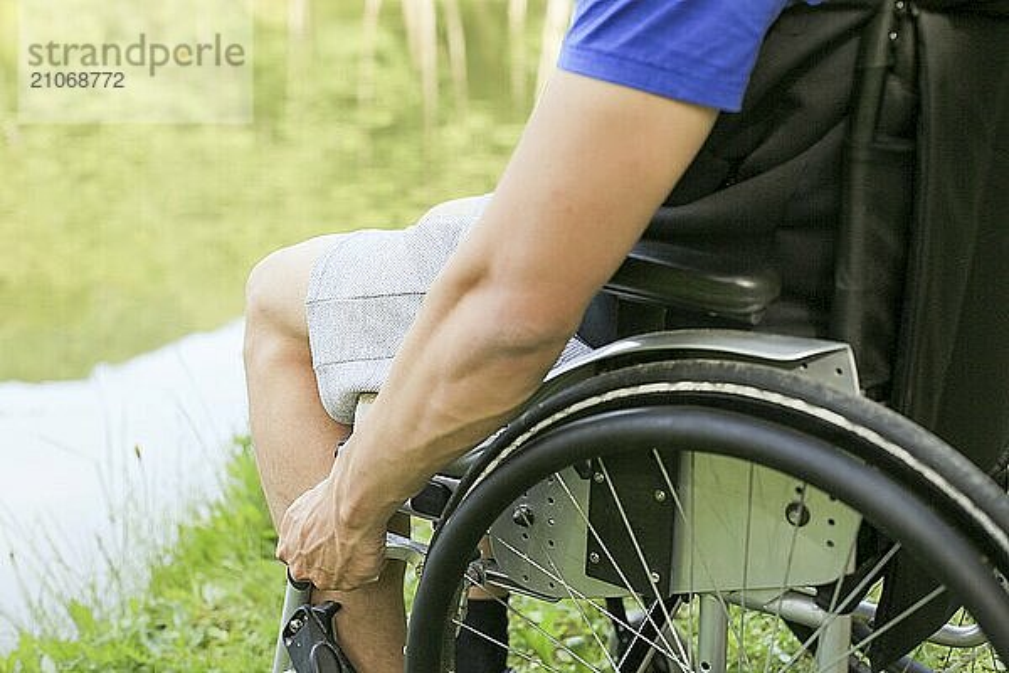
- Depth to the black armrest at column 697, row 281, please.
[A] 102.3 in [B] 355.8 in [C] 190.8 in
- [A] 102.3 in
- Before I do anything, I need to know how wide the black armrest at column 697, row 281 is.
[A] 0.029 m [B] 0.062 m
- [B] 0.062 m
